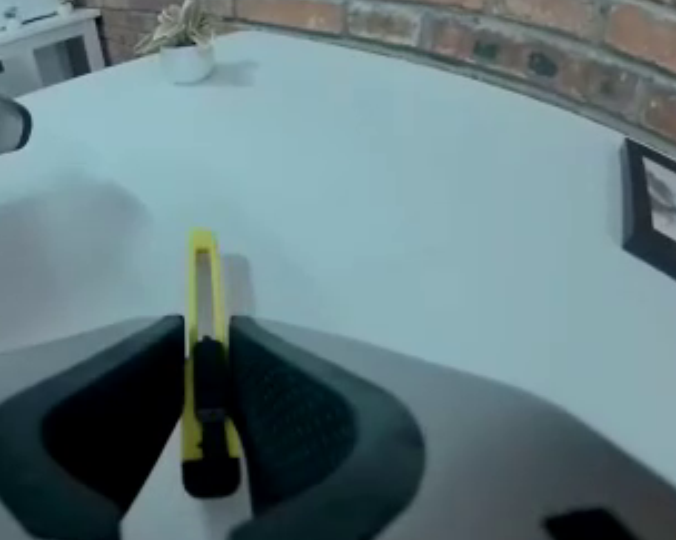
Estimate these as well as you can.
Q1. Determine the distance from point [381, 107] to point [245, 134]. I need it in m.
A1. The real-world distance between point [381, 107] and point [245, 134] is approximately 0.127 m.

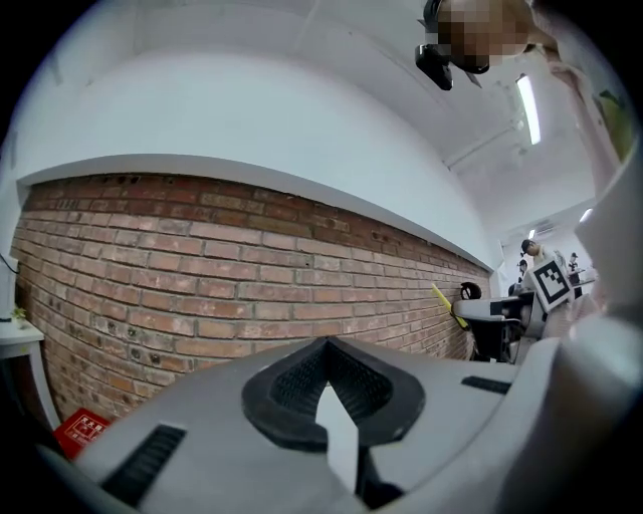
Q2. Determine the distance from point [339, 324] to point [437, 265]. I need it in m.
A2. The real-world distance between point [339, 324] and point [437, 265] is approximately 0.901 m.

